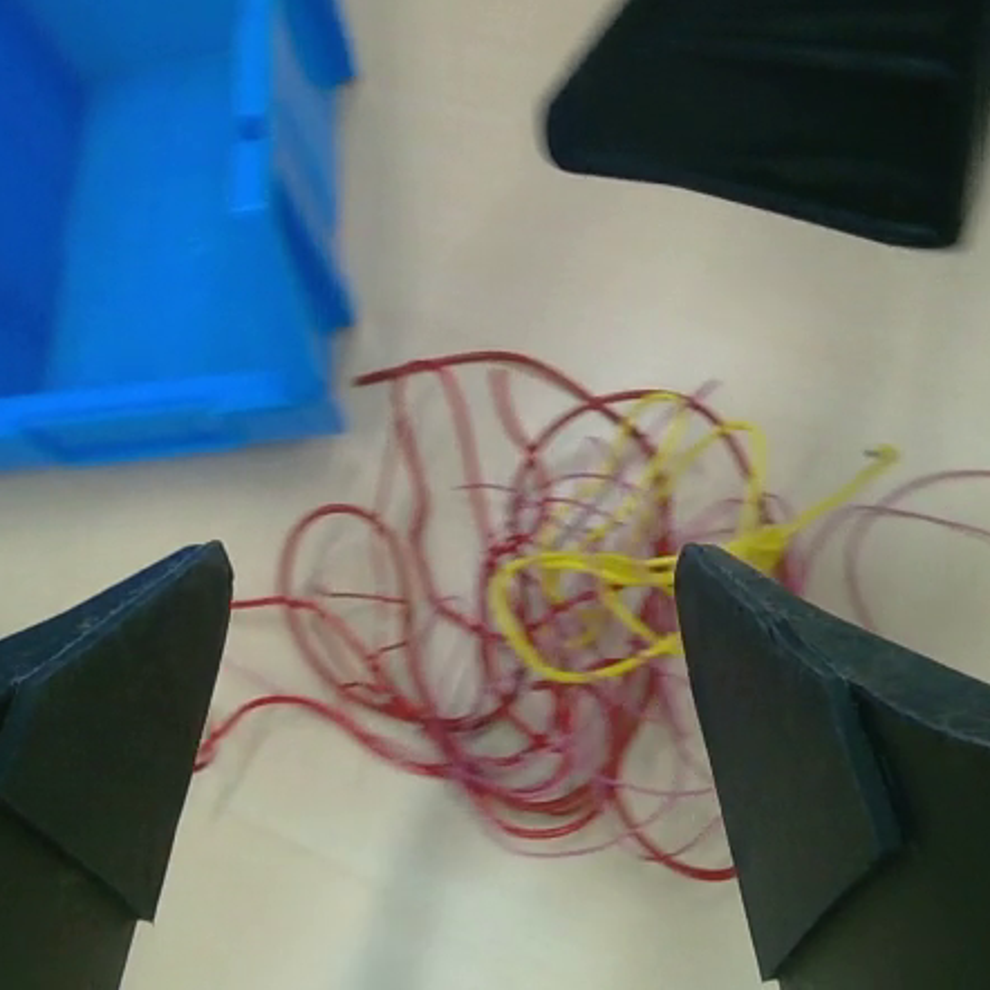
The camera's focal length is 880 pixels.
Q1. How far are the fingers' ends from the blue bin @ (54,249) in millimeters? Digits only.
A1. 326

